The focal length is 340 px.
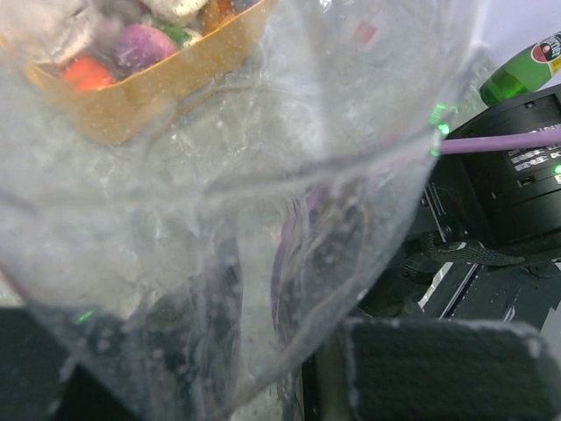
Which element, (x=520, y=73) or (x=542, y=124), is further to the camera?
(x=520, y=73)

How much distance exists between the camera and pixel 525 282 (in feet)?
1.604

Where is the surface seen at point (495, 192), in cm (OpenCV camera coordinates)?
(11.4, -1.1, 17.8)

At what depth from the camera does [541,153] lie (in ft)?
0.539

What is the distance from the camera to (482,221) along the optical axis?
0.619 ft

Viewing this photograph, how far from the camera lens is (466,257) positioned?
199mm

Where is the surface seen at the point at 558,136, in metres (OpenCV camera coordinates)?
(0.133, -0.036, 0.161)

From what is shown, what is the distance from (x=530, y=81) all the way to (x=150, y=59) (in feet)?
1.891

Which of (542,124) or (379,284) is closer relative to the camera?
(542,124)

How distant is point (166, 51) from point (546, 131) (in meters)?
0.315

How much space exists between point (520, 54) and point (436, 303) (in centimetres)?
43.5

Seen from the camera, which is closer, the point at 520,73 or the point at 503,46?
the point at 520,73

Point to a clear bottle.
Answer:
[264,220]

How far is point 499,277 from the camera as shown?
0.481 meters

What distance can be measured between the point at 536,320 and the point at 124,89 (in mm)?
591

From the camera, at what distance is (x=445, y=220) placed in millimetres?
193

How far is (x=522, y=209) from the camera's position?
6.54 inches

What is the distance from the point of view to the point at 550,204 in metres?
0.158
